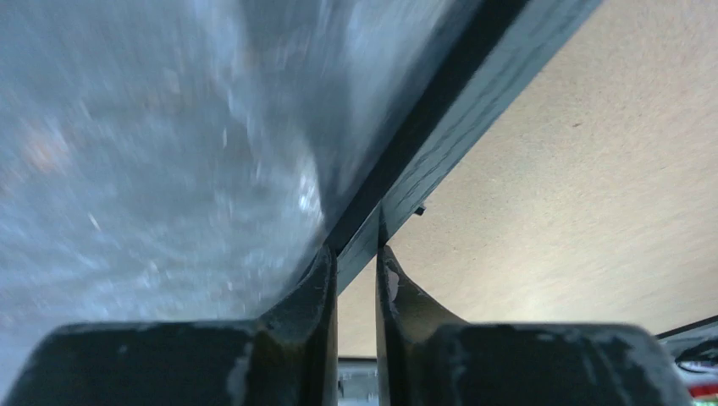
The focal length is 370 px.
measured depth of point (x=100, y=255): 16.0 centimetres
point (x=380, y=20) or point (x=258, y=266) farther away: point (x=258, y=266)
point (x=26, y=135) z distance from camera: 10.4 centimetres
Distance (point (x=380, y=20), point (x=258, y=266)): 13.6 centimetres
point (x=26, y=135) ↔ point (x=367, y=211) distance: 10.9 centimetres
